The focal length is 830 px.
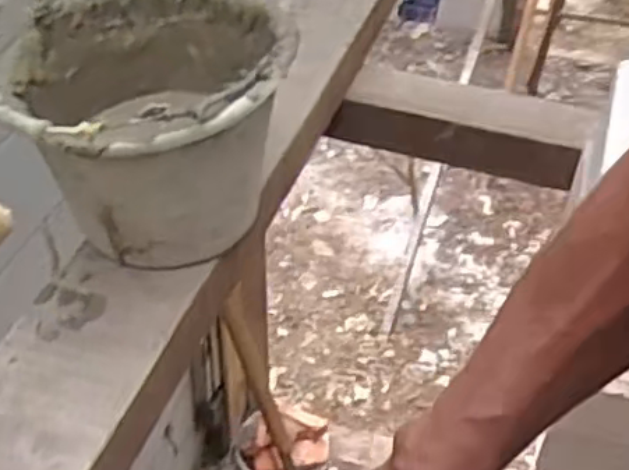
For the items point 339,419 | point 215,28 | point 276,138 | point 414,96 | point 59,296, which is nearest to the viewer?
point 59,296

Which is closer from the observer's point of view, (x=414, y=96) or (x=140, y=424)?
(x=140, y=424)

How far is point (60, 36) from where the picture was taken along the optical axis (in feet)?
2.731

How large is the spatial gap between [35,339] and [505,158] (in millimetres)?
719

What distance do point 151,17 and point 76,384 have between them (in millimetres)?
391

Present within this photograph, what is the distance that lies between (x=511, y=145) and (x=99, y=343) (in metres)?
0.669

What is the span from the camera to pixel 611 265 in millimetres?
377

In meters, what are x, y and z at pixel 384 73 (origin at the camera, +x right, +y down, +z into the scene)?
(0.103, -0.238, 1.235)

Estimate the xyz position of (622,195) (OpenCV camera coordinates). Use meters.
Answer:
(0.136, -0.017, 0.372)

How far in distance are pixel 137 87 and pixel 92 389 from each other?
0.345m

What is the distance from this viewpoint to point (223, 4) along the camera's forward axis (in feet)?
2.890

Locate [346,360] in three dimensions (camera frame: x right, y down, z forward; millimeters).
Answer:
(111, 436, 2897)

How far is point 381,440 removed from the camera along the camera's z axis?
8.783 ft

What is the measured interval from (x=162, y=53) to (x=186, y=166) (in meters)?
0.241

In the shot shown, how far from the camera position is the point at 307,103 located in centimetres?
109.1

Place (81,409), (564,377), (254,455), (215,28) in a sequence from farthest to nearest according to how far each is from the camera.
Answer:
(254,455) → (215,28) → (81,409) → (564,377)

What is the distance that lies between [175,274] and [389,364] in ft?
7.048

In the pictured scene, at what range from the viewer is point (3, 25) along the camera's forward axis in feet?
3.880

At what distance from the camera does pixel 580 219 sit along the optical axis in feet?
1.265

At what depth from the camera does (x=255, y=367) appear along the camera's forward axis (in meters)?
2.139

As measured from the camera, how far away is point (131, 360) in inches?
29.32

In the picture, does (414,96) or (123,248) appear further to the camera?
(414,96)

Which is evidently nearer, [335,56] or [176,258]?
[176,258]
